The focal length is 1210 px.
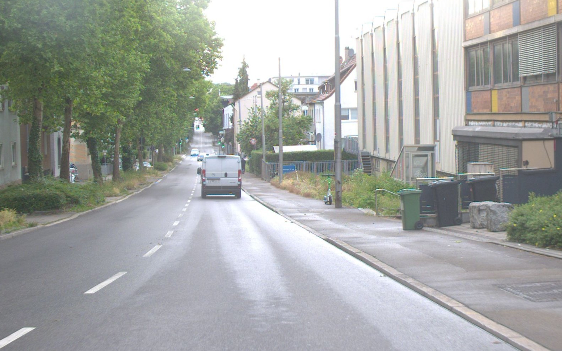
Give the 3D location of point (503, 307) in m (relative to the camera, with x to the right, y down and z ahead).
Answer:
(2.24, 1.32, 12.25)

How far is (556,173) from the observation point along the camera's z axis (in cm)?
2238

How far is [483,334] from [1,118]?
55.1m

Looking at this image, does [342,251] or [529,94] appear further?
[529,94]

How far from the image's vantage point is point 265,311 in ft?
40.9

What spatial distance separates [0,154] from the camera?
2491 inches

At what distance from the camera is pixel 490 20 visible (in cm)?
5344

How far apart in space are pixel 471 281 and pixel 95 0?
2397 cm

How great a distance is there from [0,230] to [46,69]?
12.7 m

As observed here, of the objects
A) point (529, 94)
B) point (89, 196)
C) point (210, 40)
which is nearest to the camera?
point (89, 196)

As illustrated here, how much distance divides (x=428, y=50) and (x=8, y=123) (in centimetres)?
2348

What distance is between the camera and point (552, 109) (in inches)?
1719

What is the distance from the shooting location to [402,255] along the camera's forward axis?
62.9ft

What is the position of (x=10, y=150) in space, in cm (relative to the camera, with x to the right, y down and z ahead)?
(-1481, -137, 6639)

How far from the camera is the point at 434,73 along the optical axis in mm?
66800

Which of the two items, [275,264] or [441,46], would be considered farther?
[441,46]

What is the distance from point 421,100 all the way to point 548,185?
49.7 metres

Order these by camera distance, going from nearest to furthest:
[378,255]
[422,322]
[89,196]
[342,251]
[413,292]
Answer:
[422,322]
[413,292]
[378,255]
[342,251]
[89,196]

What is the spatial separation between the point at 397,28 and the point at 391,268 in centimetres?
6375

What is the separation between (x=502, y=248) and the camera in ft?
65.1

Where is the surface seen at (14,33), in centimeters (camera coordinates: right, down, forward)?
(-822, -436, 3736)

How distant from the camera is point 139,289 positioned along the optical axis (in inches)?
586

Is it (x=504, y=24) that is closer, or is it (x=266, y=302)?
(x=266, y=302)
